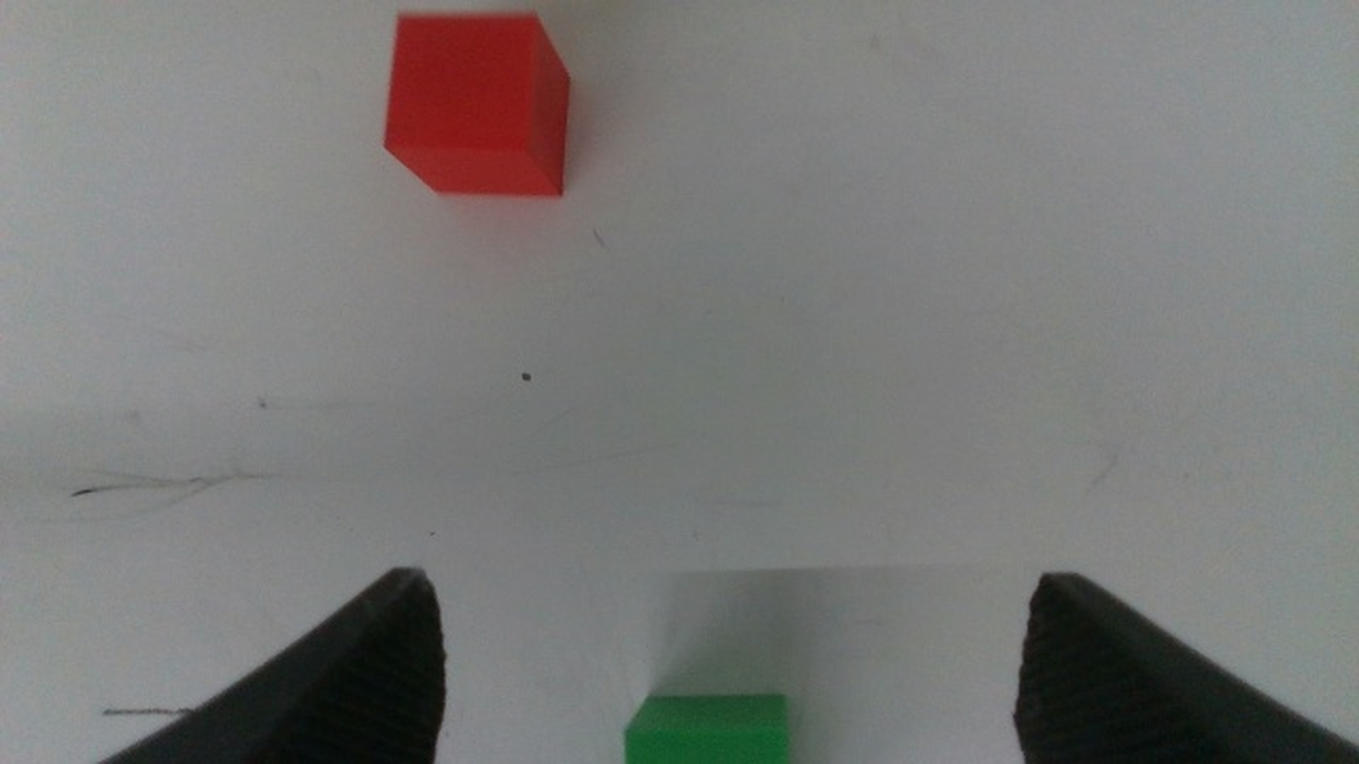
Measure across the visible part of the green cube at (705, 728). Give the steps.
Physical span ≈ 5.0 cm
Edges: (627, 728), (786, 728)
Span in pixels = 786 − 627 = 159 px
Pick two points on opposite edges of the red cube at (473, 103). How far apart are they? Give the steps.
Physical span ≈ 6.5 cm
Edges: (388, 101), (566, 106)
Span in pixels = √((566 − 388)² + (106 − 101)²) = 178 px
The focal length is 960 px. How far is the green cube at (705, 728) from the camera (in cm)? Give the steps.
Depth = focal length × physical span ÷ span in pixels = 960 × 5.0 ÷ 159 = 30.2 cm
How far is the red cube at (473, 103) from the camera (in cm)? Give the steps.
Depth = focal length × physical span ÷ span in pixels = 960 × 6.5 ÷ 178 = 35.1 cm
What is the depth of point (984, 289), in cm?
34.6
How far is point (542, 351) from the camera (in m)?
0.361
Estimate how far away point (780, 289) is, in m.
0.354
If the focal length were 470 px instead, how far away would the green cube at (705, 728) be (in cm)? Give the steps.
Depth = focal length × physical span ÷ span in pixels = 470 × 5.0 ÷ 159 = 14.8 cm
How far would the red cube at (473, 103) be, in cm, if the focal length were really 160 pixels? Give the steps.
Depth = focal length × physical span ÷ span in pixels = 160 × 6.5 ÷ 178 = 5.8 cm
